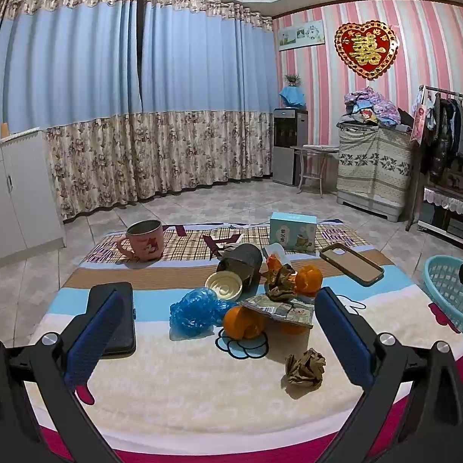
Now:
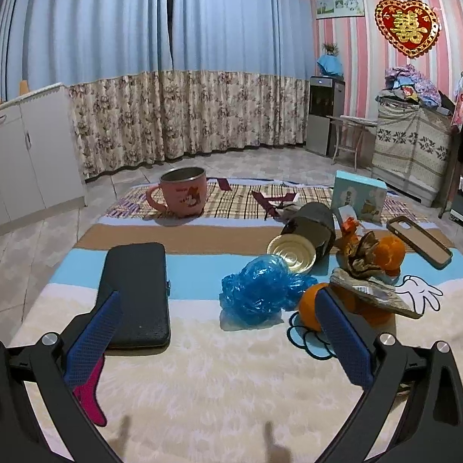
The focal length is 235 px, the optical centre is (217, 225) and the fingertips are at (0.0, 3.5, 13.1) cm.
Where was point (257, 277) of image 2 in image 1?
[190, 303]
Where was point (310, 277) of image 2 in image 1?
[234, 302]
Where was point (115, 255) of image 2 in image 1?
[96, 291]
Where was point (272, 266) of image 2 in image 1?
[201, 296]
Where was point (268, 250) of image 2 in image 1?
[206, 284]
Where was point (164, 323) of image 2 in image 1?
[130, 337]
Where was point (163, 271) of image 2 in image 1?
[130, 302]
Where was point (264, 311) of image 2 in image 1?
[197, 326]
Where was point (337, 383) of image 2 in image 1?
[251, 375]
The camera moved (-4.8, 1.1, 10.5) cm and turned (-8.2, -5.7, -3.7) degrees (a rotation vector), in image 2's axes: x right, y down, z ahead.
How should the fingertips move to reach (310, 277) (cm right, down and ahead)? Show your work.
Match in image 1: (234, 302)
Lens distortion: too large to triangulate
Depth by eye: about 23.9 cm
Right of the camera: about 10.2 cm
Down from the camera: about 5.7 cm
Offset = (right, down, depth) - fingertips = (10.2, 5.7, 23.9) - (0.0, 3.5, 13.1) = (10.2, 2.2, 10.8) cm
Between the fingers? no
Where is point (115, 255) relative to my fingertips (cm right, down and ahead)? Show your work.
Match in image 1: (96, 291)
Lens distortion: too large to triangulate
Depth by eye: about 28.1 cm
Right of the camera: about -13.2 cm
Down from the camera: about 3.9 cm
Offset = (right, down, depth) - fingertips = (-13.2, 3.9, 28.1) - (0.0, 3.5, 13.1) = (-13.2, 0.4, 15.0) cm
Between the fingers? no
